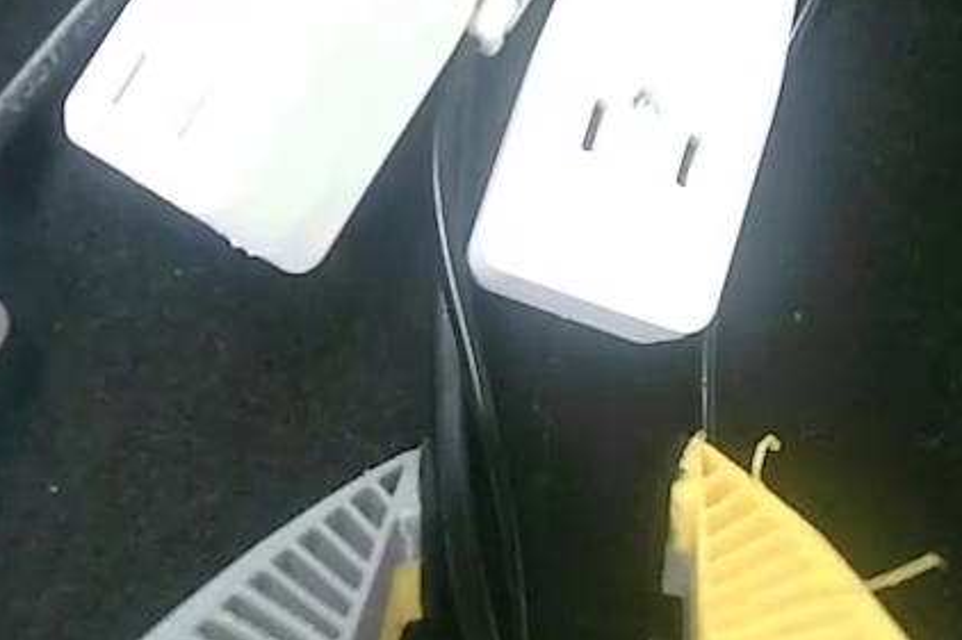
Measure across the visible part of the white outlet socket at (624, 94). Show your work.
Physical size ≈ 3.1 cm
Edges: (529, 63), (765, 141)
Apparent size = √((765 − 529)² + (141 − 63)²) = 249 px
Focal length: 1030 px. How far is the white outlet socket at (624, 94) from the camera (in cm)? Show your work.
Depth = focal length × physical size / apparent size = 1030 × 3.1 / 249 = 12.8 cm
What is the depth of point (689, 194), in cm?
12.6
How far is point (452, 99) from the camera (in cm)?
13.2
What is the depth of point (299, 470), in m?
0.14
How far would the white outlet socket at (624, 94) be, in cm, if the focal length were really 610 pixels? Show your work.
Depth = focal length × physical size / apparent size = 610 × 3.1 / 249 = 7.6 cm
